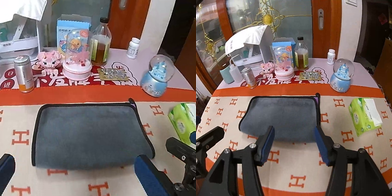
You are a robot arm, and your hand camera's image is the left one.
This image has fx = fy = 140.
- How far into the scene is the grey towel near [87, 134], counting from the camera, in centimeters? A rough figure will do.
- 35 cm
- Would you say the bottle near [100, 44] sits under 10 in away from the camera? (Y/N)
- N
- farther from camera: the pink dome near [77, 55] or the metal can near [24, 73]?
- the pink dome
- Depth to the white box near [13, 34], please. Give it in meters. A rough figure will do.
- 0.44 m
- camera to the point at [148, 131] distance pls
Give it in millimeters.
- 405 mm
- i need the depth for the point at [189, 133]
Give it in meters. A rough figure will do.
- 0.37 m
